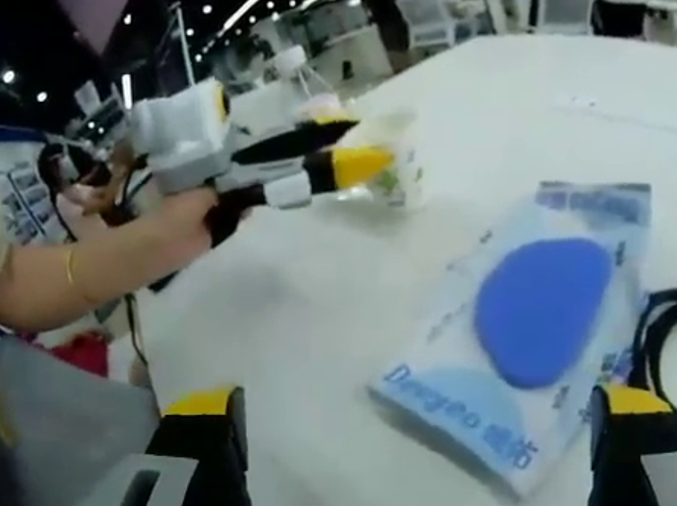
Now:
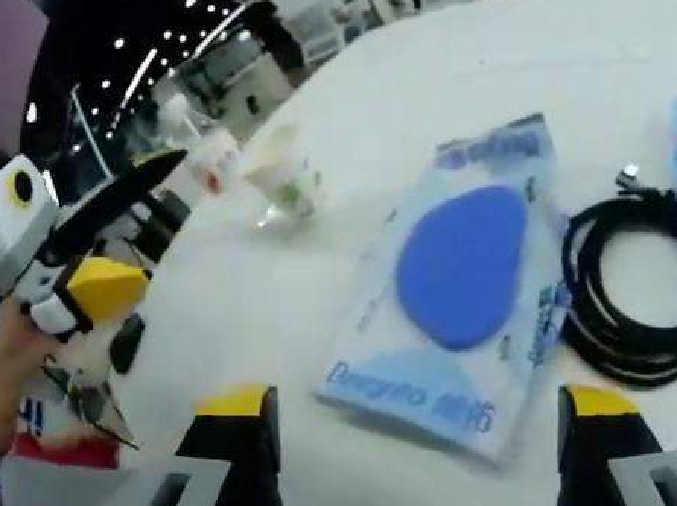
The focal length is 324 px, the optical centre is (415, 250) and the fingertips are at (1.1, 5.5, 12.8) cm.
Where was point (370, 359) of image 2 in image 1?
[433, 370]
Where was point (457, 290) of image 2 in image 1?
[532, 331]
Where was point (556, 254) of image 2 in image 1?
[629, 325]
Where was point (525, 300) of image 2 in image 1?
[590, 359]
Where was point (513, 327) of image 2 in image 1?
[573, 381]
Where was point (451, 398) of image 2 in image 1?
[498, 430]
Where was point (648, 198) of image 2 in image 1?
out of view
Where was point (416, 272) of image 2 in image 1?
[497, 300]
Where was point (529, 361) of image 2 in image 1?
[578, 416]
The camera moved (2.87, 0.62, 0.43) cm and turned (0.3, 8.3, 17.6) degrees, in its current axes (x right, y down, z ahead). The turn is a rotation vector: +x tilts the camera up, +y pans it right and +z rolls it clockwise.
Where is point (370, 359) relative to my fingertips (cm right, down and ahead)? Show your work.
Match in image 1: (433, 370)
Lens distortion: too large to triangulate
Depth ≈ 16.2 cm
Right of the camera ≈ -2.4 cm
Down from the camera ≈ 5.7 cm
Offset = (right, down, depth) - fingertips = (-2.4, 5.7, 16.2) - (1.1, 5.5, 12.8) = (-3.5, 0.2, 3.4) cm
Would closing now pinch that exact spot? no
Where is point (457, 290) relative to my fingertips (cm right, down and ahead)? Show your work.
Match in image 1: (532, 331)
Lens distortion: too large to triangulate
Depth ≈ 16.9 cm
Right of the camera = (x - centre x) · depth / focal length = (457 - 415) · 16.9 / 324 = 2.2 cm
Down from the camera = (y - centre y) · depth / focal length = (290 - 250) · 16.9 / 324 = 2.1 cm
Offset = (right, down, depth) - fingertips = (2.2, 2.1, 16.9) - (1.1, 5.5, 12.8) = (1.1, -3.4, 4.1) cm
Would closing now pinch that exact spot? no
